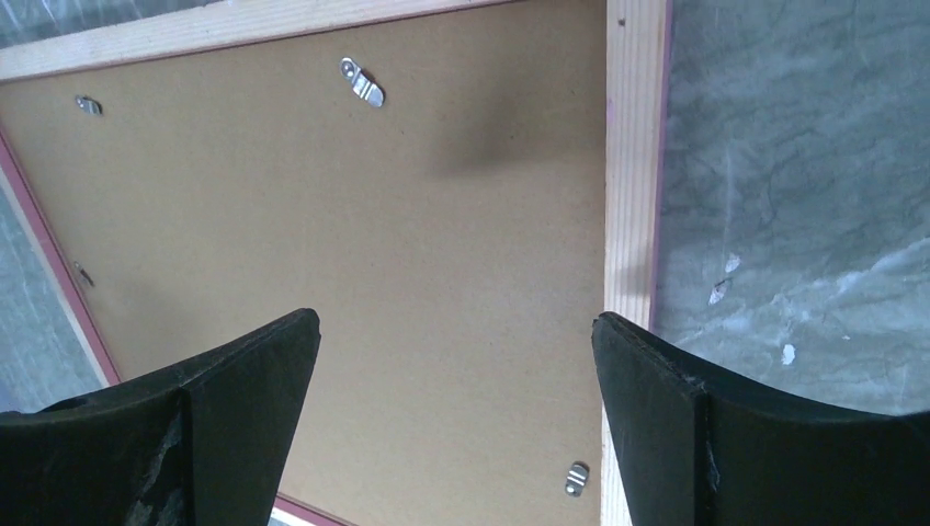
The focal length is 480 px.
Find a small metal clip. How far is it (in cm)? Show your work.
Location: (370, 92)
Edges: (341, 62), (381, 104)
Span in pixels = sqrt((381 - 341)**2 + (104 - 62)**2) = 58 px
Physical span ~ 2.4 cm
Depth = focal length * physical span / span in pixels = 480 * 2.4 / 58 = 19.9 cm
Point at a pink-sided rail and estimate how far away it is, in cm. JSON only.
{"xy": [24, 197], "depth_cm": 33.9}
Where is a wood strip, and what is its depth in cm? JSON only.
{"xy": [627, 296], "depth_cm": 17.0}
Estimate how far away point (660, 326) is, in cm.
18.2
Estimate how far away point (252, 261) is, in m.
0.27
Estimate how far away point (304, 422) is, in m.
0.31
